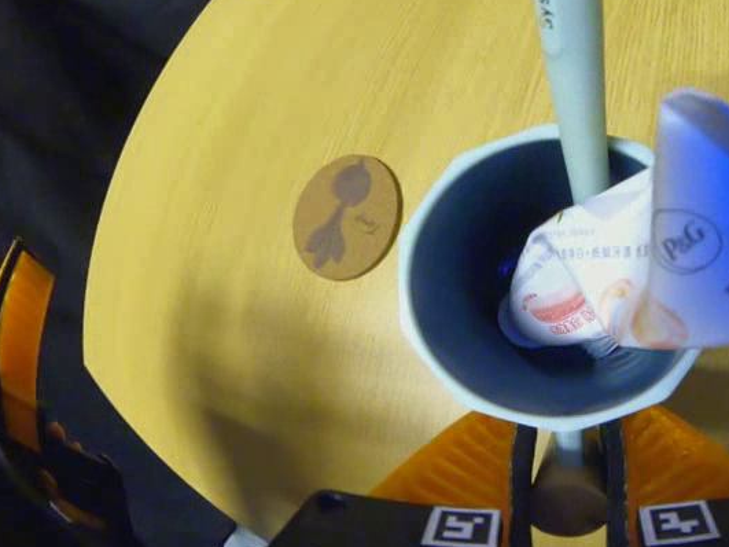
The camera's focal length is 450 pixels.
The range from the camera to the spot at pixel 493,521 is 0.074 m.
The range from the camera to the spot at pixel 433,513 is 0.081 m.
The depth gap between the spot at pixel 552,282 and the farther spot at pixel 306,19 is 0.258 m.
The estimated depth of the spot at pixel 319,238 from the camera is 0.291 m.
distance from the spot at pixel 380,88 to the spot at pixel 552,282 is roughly 0.236 m
